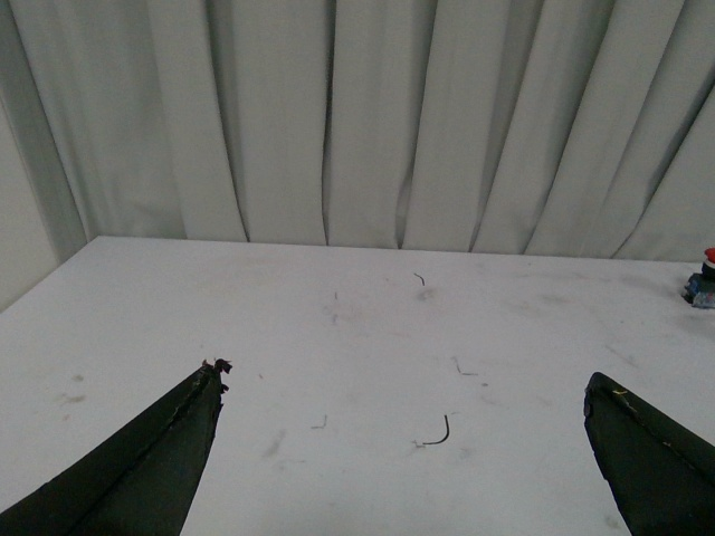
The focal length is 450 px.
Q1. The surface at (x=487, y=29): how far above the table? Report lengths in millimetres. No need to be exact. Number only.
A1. 313

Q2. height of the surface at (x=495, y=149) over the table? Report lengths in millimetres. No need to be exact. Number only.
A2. 171

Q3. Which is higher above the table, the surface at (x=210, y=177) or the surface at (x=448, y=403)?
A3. surface at (x=210, y=177)

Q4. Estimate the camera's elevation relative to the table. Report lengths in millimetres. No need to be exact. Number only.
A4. 327

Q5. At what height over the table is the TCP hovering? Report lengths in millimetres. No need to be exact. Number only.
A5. 257

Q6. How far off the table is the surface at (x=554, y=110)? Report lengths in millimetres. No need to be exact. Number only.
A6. 226

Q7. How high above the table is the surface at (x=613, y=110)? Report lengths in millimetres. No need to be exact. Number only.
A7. 233

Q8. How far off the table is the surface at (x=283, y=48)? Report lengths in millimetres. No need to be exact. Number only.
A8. 285

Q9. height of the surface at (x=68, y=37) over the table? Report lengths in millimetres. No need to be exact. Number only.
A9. 288

